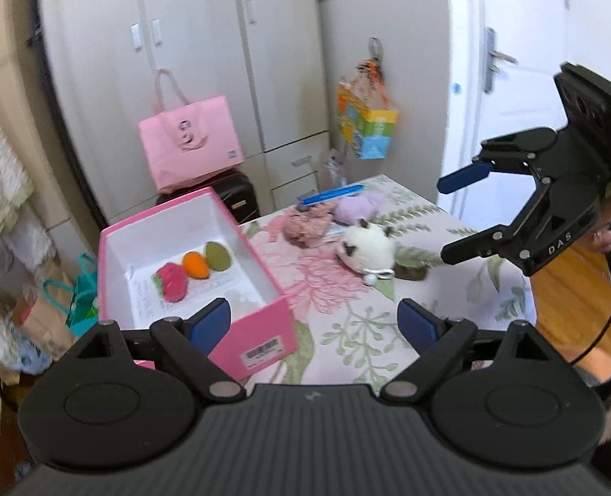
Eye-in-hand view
the blue flat strip camera depth:
52 cm
camera range to the spot at [415, 290]:
41 cm
farther object (the spot at [330, 129] | the spot at [366, 217]):
the spot at [330, 129]
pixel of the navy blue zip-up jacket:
not in frame
viewer distance to the open pink box at [263, 326]:
29 cm
measured depth of the white plush:
41 cm
